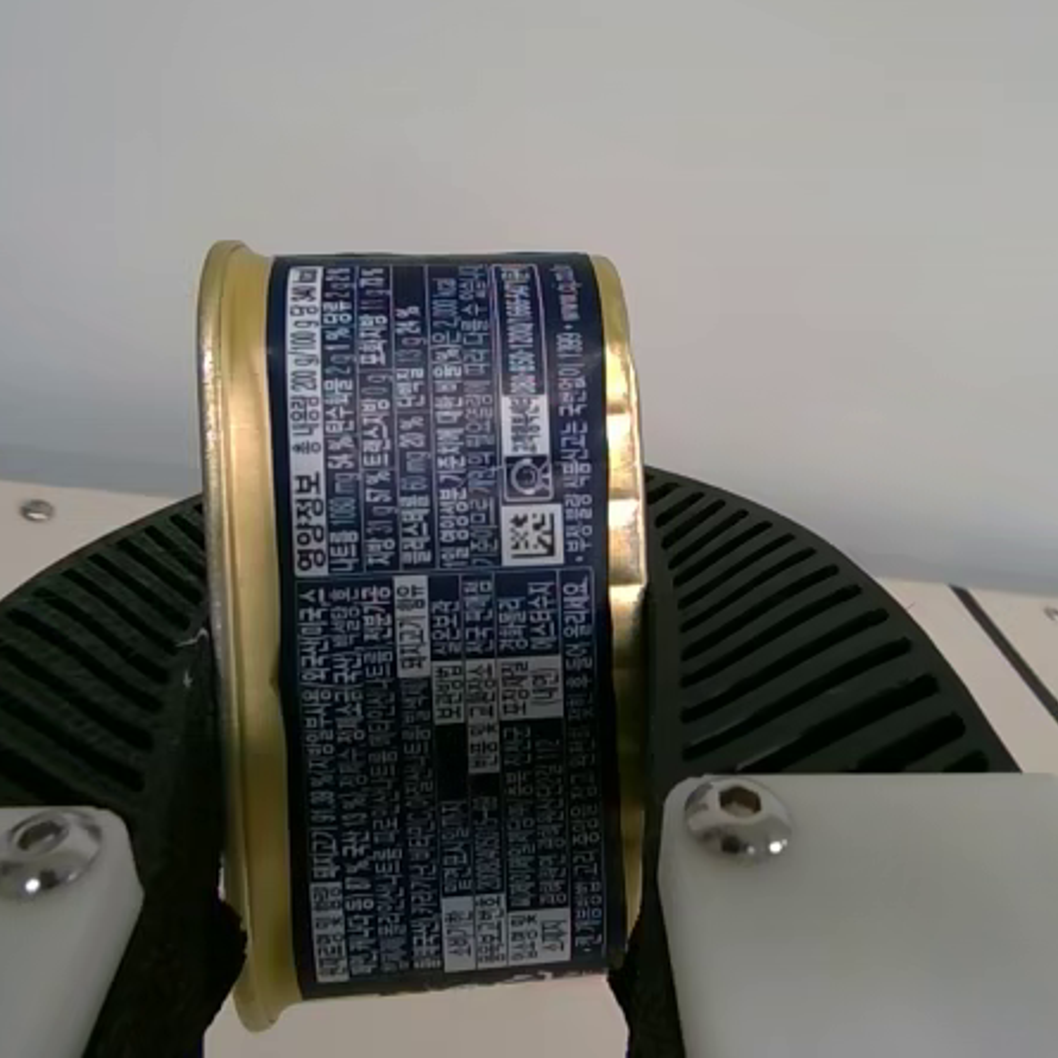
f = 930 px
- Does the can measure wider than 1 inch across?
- Yep
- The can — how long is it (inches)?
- Roughly 3.2 inches
